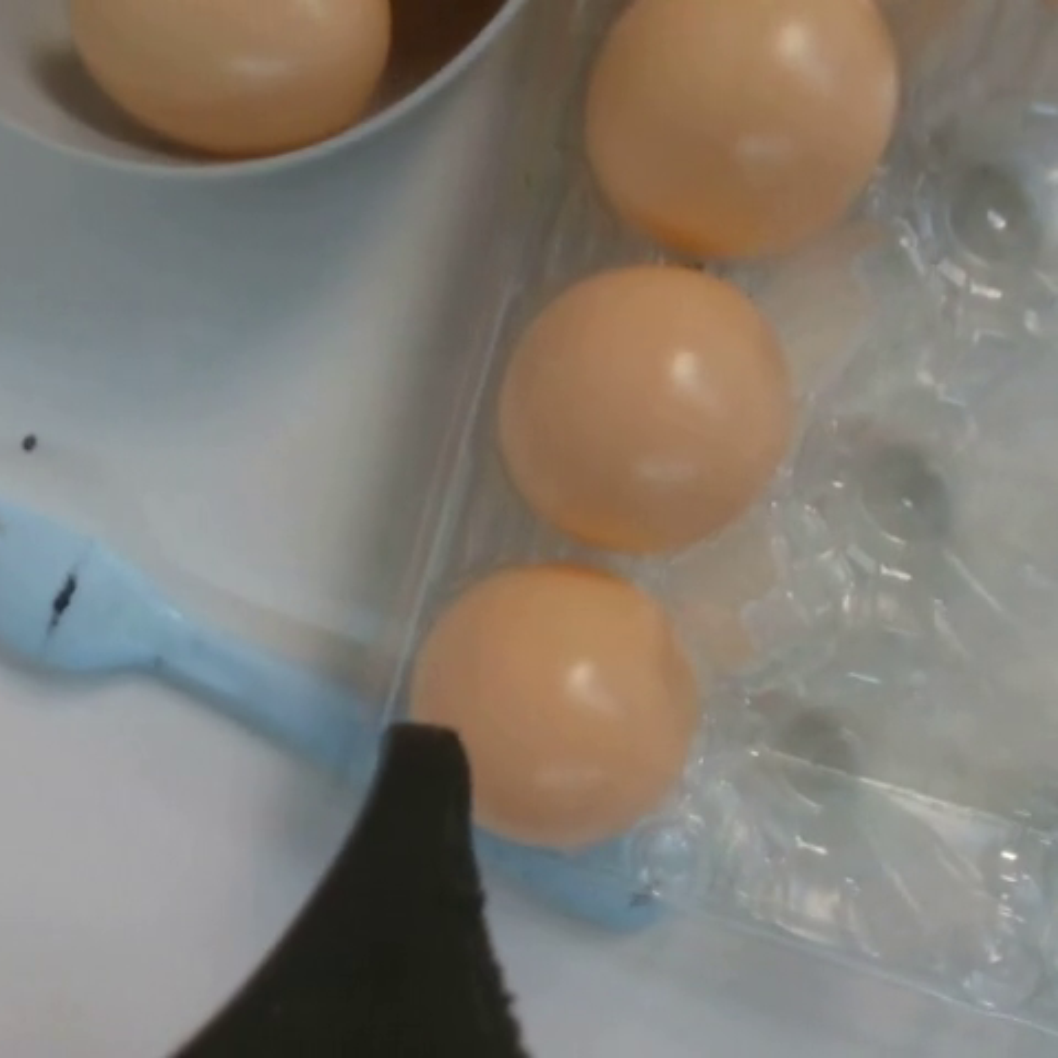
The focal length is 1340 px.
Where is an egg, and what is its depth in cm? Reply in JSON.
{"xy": [741, 115], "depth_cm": 18.3}
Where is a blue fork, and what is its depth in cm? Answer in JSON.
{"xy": [36, 585], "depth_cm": 25.4}
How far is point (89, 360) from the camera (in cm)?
25.9
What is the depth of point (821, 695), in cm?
23.8
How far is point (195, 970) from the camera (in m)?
0.268
